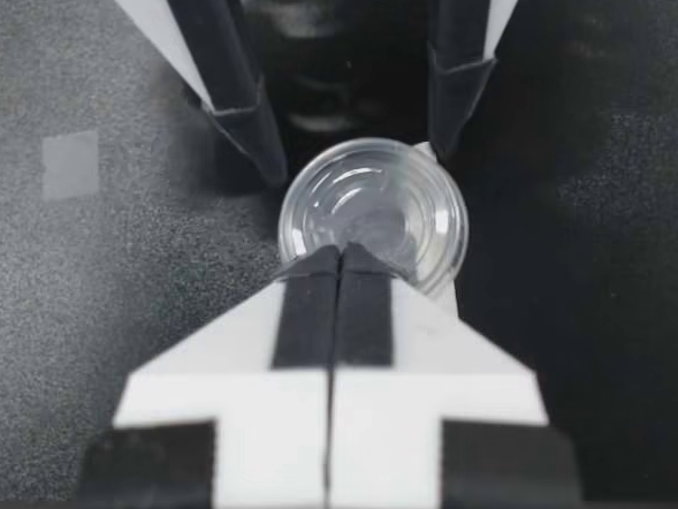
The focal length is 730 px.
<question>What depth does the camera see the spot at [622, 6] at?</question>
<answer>The scene depth at the spot at [622, 6] is 0.220 meters.</answer>
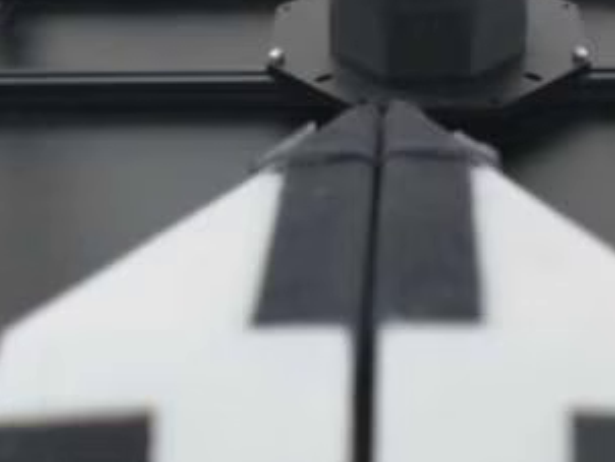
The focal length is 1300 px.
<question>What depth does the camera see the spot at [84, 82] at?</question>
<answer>The scene depth at the spot at [84, 82] is 0.836 meters.</answer>
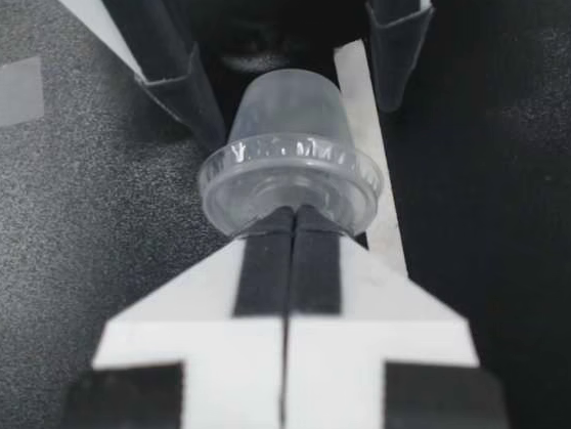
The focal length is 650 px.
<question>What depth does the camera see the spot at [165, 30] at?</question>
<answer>The scene depth at the spot at [165, 30] is 0.141 meters.</answer>
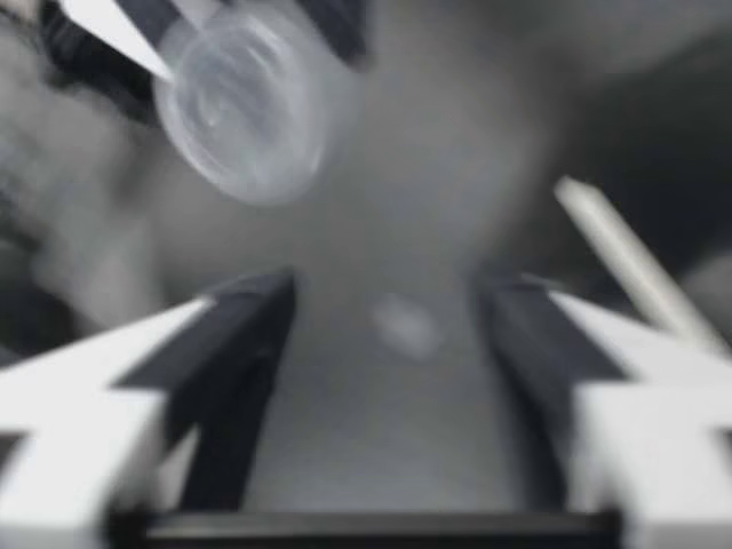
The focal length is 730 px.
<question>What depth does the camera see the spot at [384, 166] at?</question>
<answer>The scene depth at the spot at [384, 166] is 0.409 meters.</answer>
